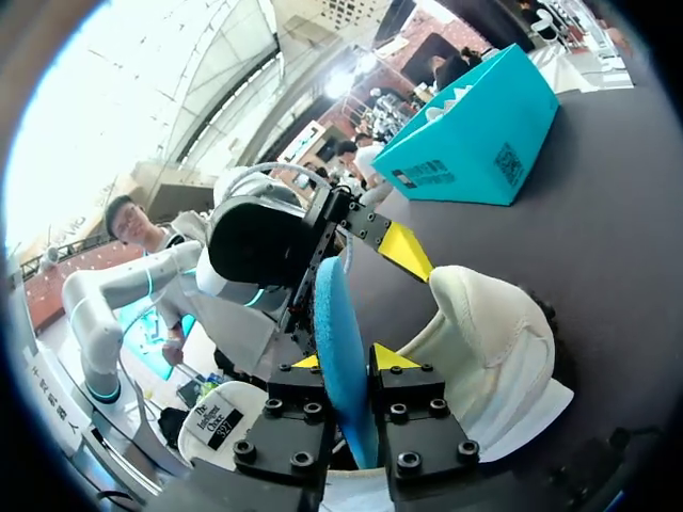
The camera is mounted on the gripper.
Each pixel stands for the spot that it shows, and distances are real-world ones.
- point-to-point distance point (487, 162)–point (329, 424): 28.1 centimetres
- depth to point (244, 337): 80.4 centimetres
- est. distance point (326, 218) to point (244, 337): 84.6 centimetres
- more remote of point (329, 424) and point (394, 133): point (394, 133)
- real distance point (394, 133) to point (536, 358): 513.1 centimetres
